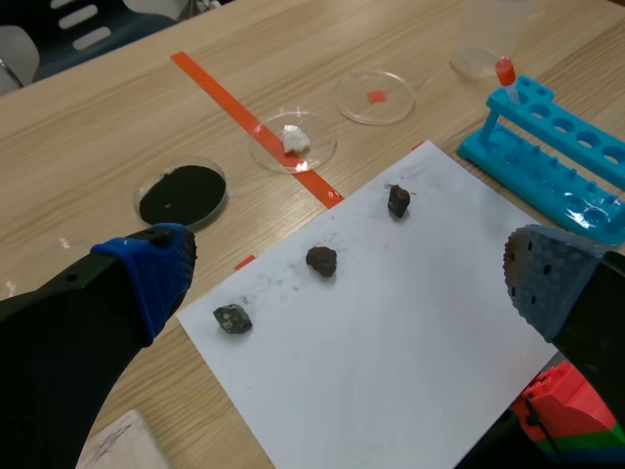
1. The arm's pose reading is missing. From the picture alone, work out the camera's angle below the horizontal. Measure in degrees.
57
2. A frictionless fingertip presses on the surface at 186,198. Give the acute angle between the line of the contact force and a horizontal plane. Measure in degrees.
88
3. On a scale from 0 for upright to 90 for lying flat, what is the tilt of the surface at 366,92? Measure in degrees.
90
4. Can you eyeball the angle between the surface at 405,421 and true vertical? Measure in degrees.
90
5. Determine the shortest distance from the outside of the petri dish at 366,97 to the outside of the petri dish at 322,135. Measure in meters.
0.026
